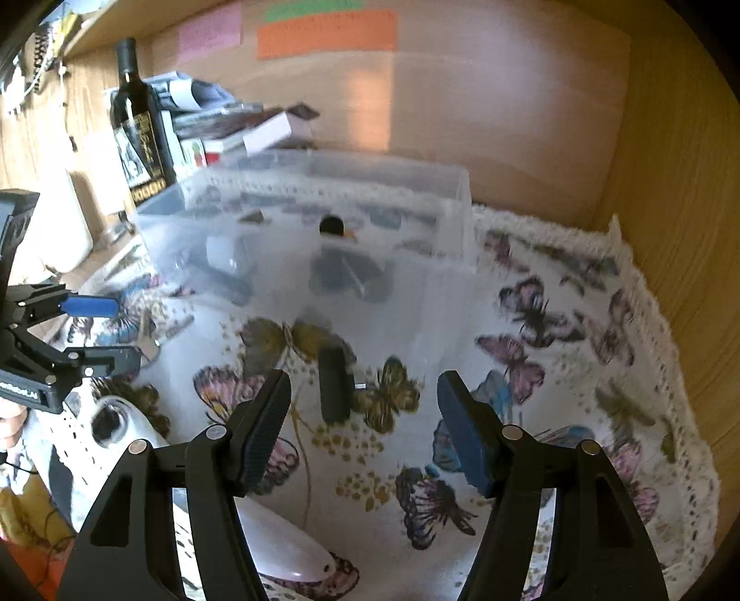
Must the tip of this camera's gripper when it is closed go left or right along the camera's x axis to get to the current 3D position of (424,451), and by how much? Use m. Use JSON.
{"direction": "right", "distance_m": 0.030}

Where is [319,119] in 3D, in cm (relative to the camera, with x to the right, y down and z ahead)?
(-6.1, -26.5, 33.8)

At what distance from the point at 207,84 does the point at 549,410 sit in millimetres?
510

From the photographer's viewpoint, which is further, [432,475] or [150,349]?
[150,349]

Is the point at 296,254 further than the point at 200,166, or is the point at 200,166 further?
the point at 200,166

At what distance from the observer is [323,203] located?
1.041ft

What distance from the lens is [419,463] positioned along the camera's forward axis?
4.97 inches

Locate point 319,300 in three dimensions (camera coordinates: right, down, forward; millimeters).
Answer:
(-26, -4, 170)

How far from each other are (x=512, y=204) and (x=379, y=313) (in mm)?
308

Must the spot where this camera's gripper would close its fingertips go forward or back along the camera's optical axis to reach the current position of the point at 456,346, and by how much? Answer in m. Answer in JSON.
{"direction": "forward", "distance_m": 0.048}

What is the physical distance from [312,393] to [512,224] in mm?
284

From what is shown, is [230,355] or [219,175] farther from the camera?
[219,175]

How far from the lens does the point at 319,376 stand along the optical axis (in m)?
0.158

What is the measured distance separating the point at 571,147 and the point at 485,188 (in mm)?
144

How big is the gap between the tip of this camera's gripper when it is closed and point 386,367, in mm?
39

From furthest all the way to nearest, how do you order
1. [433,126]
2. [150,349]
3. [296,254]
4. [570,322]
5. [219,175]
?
[433,126] > [219,175] > [570,322] > [150,349] > [296,254]

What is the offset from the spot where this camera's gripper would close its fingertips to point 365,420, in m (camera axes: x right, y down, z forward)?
(0.000, 0.024, 0.014)

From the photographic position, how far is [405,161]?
23.5 cm

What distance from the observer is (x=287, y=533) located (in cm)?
8.8

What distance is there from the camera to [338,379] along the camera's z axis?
0.156 m

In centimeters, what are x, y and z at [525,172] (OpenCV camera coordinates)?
(21.7, -18.0, 30.7)

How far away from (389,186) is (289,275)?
0.518ft

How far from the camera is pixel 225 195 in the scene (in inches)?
12.66

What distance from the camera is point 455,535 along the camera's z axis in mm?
96

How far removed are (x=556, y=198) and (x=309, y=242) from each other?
0.364 metres

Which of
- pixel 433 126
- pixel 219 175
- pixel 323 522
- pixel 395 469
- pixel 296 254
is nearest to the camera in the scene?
pixel 323 522

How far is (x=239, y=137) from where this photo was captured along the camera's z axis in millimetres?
307
